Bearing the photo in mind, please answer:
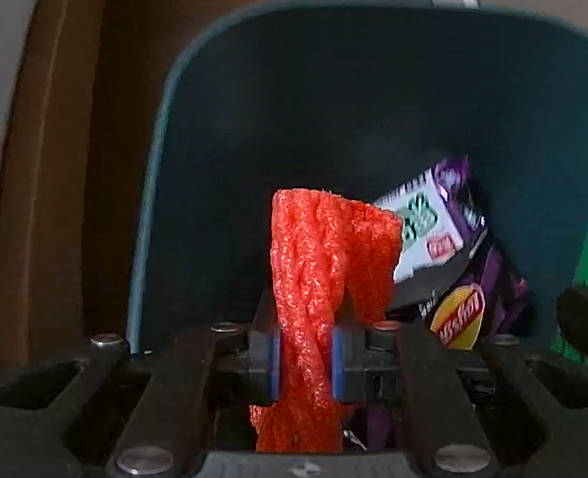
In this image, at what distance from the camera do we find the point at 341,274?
120 mm

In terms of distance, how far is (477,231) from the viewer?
0.324 metres

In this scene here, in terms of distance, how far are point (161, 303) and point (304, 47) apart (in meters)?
0.139

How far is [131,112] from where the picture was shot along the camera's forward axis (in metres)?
0.723

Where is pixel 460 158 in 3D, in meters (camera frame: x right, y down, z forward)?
(0.102, -0.048, 0.319)

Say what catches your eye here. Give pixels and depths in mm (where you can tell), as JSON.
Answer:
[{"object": "dark teal trash bin", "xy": [238, 96], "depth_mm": 247}, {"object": "red foam net", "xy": [321, 269]}]

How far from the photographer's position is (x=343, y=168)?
1.076 ft

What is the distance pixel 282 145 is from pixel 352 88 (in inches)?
2.00

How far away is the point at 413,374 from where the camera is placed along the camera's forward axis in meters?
0.085

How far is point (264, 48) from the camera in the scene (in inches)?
9.39

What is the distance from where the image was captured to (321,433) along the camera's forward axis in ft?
0.375

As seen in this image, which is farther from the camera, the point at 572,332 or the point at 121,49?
the point at 121,49

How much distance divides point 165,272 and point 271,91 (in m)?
0.115

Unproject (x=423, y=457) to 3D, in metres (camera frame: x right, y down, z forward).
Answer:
(0.016, 0.029, 0.065)

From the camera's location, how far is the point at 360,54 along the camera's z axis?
0.833 ft

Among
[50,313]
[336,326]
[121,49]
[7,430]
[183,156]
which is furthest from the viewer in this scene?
[121,49]

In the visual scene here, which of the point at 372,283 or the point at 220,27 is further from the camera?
the point at 220,27

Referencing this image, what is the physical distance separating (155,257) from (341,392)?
0.333 ft
